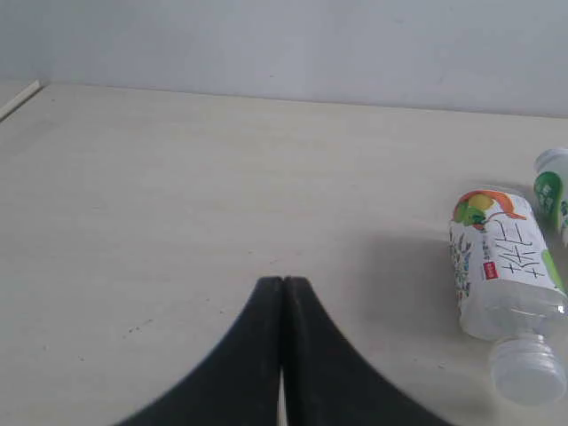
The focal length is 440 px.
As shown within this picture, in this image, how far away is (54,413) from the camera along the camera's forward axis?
265 millimetres

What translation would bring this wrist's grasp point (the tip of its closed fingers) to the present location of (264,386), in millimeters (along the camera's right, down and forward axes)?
(-5, -2, -51)

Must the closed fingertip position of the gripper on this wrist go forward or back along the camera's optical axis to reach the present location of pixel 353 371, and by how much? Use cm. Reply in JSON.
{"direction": "back", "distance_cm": 4.6}

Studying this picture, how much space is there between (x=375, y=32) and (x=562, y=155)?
28.3cm

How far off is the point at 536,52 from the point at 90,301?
63.2 centimetres

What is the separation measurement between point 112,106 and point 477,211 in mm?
494

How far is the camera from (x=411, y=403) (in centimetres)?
6.5

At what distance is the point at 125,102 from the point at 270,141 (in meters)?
0.230

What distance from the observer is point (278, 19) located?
597 mm

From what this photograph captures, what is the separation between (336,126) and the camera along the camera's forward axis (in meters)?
0.605

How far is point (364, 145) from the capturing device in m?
0.563

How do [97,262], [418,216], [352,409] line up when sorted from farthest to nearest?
[418,216], [97,262], [352,409]

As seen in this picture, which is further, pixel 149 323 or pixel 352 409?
pixel 149 323

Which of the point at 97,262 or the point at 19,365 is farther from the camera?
the point at 97,262

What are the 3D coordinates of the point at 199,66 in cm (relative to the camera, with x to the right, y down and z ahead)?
(-12.2, -18.7, 64.5)

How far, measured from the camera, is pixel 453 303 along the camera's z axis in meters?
0.352

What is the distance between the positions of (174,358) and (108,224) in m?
0.164

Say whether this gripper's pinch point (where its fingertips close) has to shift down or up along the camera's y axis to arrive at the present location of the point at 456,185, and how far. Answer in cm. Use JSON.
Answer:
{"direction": "up", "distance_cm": 4.0}

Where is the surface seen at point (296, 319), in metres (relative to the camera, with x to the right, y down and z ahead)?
(0.003, 0.027, 0.092)

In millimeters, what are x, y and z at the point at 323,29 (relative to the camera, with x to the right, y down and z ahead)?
(57, -225, 603)

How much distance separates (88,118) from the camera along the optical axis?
1.913 ft

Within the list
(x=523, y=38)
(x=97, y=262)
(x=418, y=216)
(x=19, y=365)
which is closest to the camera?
(x=19, y=365)

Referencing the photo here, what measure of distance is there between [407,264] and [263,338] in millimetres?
324

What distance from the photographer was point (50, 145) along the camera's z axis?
520 millimetres

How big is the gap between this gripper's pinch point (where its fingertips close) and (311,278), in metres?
0.251

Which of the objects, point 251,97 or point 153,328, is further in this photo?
point 251,97

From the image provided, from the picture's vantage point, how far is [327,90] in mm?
660
